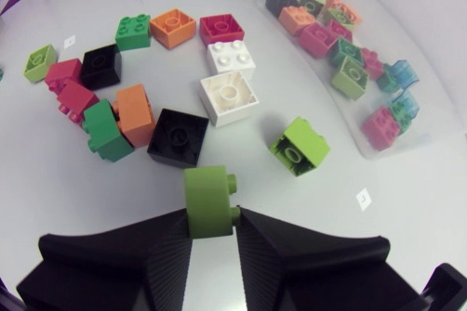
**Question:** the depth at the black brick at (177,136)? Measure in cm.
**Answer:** 13.7cm.

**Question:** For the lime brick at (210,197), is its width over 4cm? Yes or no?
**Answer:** No.

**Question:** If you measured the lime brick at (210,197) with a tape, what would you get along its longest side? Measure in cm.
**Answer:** 3.1cm.

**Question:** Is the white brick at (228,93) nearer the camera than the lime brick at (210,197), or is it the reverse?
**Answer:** The lime brick.

